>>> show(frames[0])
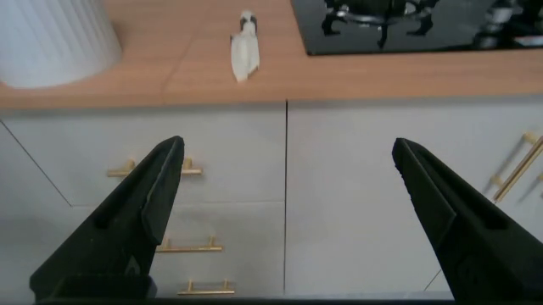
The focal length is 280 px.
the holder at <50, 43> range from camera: 345 mm
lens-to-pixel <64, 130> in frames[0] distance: 374 mm
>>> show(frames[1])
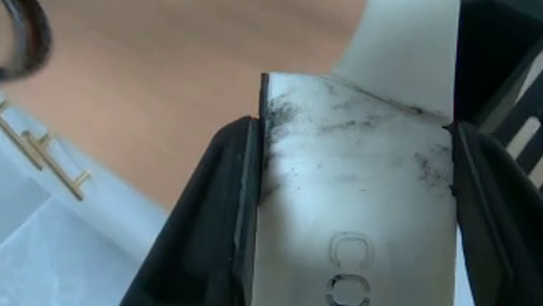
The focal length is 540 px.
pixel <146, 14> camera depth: 583 mm
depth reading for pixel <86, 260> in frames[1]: 1305 mm
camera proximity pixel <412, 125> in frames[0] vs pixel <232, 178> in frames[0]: pixel <412, 125> in frames[0]
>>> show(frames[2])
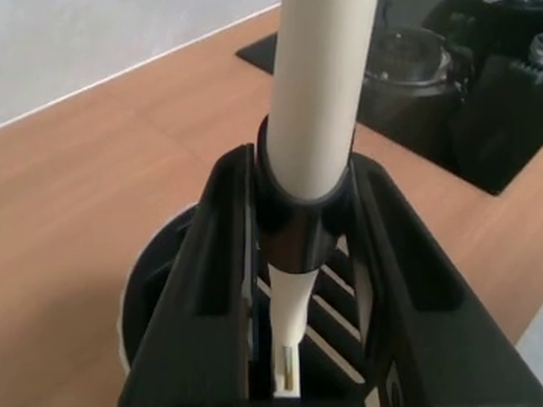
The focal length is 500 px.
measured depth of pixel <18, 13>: 514 mm
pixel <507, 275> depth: 450 mm
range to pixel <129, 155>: 531 mm
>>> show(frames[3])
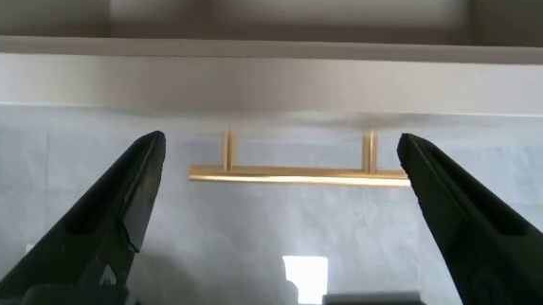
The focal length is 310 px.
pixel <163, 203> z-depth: 631 mm
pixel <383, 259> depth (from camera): 627 mm
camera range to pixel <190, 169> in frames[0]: 437 mm
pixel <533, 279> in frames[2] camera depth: 451 mm
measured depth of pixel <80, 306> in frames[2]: 397 mm
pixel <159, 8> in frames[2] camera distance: 645 mm
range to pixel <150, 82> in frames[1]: 525 mm
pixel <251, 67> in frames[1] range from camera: 517 mm
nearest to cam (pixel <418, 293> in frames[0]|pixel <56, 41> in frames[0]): pixel <56, 41> in frames[0]
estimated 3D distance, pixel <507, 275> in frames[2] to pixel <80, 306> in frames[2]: 373 mm
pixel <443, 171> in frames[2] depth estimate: 542 mm
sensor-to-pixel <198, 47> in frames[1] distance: 543 mm
